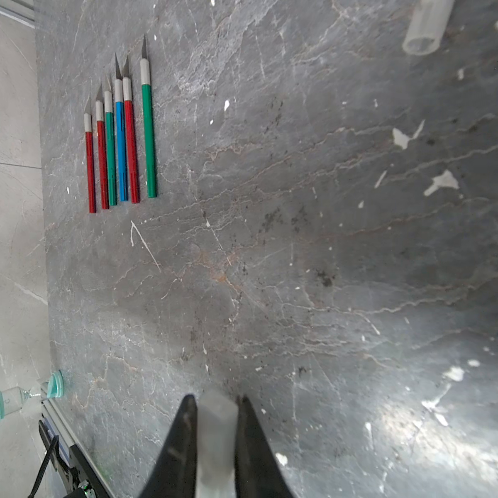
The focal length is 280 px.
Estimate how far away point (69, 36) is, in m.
0.382
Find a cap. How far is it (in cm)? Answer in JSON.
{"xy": [424, 25], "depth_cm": 11.4}
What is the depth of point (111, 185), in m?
0.311
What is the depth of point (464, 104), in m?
0.107
